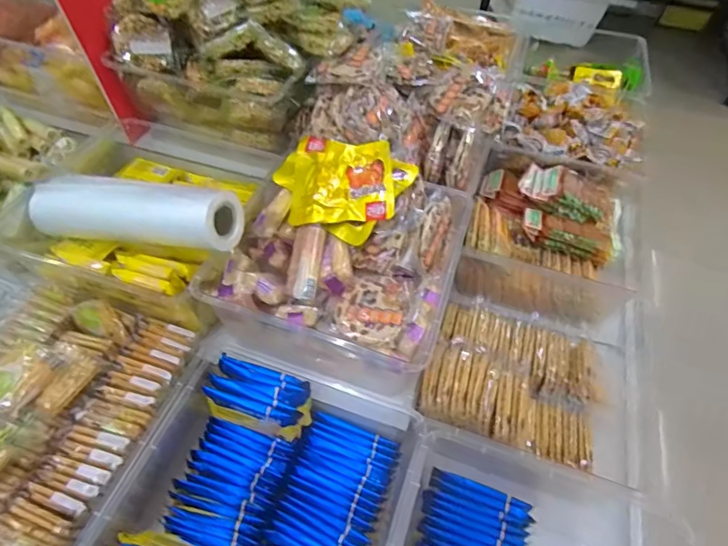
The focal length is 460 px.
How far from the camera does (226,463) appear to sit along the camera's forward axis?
0.595 m

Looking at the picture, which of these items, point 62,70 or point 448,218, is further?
point 62,70

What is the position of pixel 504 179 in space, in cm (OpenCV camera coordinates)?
(27.0, -17.9, 88.6)

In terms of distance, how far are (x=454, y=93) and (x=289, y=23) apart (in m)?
0.269

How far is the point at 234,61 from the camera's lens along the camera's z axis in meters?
0.671

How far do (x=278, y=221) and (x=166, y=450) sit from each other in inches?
14.03

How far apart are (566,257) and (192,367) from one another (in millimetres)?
643

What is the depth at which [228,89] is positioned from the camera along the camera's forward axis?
67.9 cm

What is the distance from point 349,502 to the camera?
568 mm

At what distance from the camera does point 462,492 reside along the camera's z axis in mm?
581

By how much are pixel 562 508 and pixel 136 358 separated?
58.4 cm

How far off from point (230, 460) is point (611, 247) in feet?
2.257

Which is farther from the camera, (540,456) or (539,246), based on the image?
(539,246)

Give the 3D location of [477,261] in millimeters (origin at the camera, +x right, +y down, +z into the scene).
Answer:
(192, -19, 785)

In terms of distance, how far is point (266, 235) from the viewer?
24.34 inches

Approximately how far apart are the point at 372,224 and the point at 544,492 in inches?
16.64

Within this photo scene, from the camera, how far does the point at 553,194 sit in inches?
32.89

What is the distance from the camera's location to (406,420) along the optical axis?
0.610 m

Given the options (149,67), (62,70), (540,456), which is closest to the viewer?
(540,456)

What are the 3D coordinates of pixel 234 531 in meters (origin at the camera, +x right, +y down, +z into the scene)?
(-0.151, 0.302, 0.542)

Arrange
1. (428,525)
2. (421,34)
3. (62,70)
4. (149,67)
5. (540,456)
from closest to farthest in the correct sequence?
(428,525) → (540,456) → (149,67) → (62,70) → (421,34)

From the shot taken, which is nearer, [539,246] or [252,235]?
[252,235]

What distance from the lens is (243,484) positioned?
0.577 m
